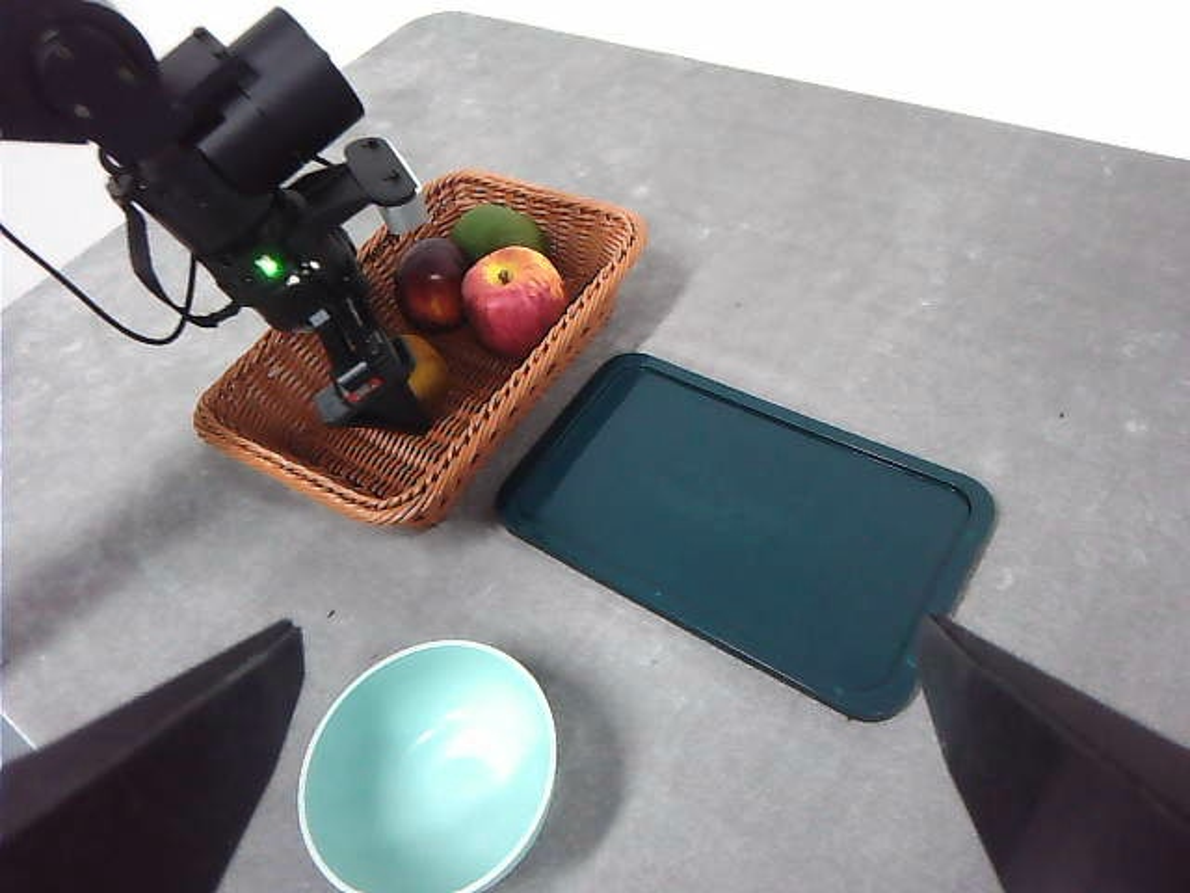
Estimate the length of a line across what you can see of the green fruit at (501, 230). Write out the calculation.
True size ≈ 6.3 cm
Edge pixels: (450, 237), (535, 226)
Apparent size = √((535 - 450)² + (237 - 226)²) = 86 px
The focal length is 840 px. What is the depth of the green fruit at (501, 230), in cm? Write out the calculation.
Distance from the camera = focal length · true size / apparent size = 840 · 6.3 / 86 = 61.5 cm
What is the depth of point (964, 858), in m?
0.379
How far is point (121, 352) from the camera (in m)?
0.678
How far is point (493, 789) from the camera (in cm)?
42.0
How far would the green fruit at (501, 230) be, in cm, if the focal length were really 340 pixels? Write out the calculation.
Distance from the camera = focal length · true size / apparent size = 340 · 6.3 / 86 = 24.9 cm
